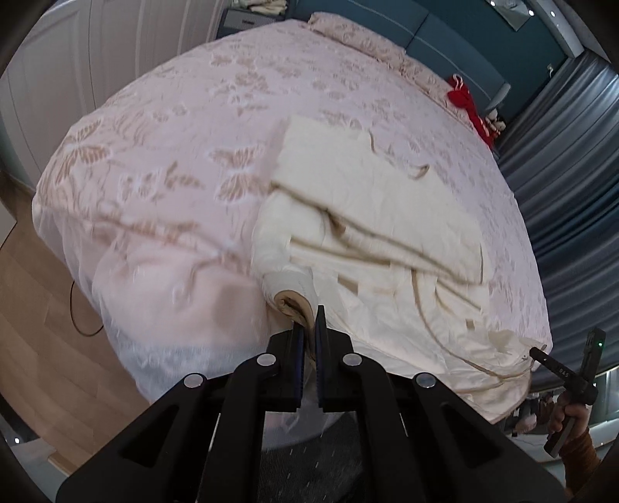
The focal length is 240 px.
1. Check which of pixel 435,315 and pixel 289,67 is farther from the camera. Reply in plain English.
That would be pixel 289,67.
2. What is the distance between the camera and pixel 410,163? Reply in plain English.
I'd say 55.6 centimetres.
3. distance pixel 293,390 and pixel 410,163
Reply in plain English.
The distance is about 62.4 centimetres.
